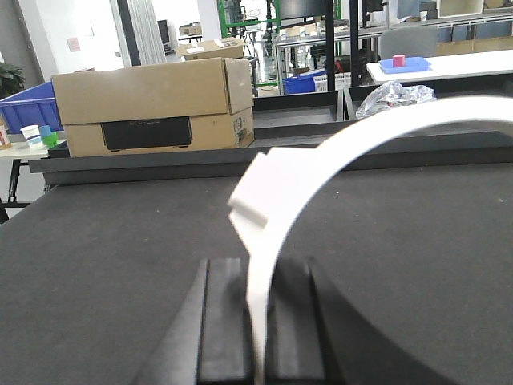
<question>Packing a shelf left to right in the order shown in the photo, does the white curved PVC pipe at [282, 180] go in after or before the pink cube at [397, 59]?
A: after
B: before</question>
<answer>B</answer>
<question>To slide the pink cube at [397, 59] horizontally in the image until it touches the white curved PVC pipe at [282, 180], which way does the pink cube at [397, 59] move, left or right?
A: right
B: left</question>
<answer>B</answer>
<question>If a crop mistakenly cut the blue bin at [33, 106] out of the photo, which half was removed, left or right?
A: left
B: right</question>
<answer>A</answer>
